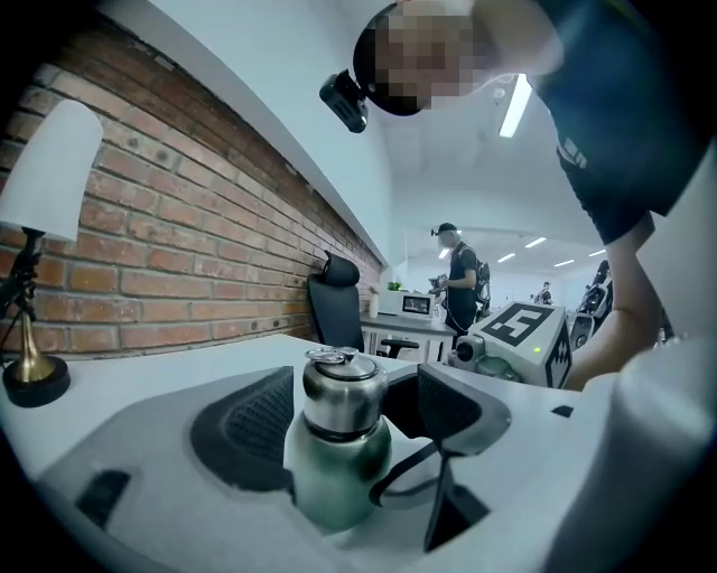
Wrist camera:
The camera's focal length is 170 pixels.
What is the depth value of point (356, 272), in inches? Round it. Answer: It's about 41 in away.
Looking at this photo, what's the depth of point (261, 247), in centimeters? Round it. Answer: It's 54 cm away.
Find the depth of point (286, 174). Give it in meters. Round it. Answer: Somewhere near 0.60 m.
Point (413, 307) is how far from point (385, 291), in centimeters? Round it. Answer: Approximately 33 cm.
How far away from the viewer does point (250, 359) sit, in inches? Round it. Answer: Roughly 14 in.
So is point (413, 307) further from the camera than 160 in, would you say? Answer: no
